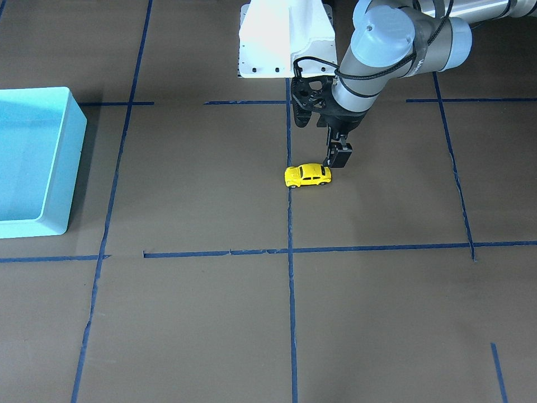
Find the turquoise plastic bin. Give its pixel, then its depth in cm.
(20, 151), 89.6 cm
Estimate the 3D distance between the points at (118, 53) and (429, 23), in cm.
85.1
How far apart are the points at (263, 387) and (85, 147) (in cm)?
68.1
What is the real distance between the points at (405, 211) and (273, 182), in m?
0.311
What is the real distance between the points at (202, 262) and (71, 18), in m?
0.820
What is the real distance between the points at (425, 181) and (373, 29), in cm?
49.2
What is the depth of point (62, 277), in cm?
78.7
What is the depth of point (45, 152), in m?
0.900
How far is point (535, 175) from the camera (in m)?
0.935
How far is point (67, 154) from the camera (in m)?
0.838
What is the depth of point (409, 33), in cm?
50.5
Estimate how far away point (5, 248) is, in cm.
81.1
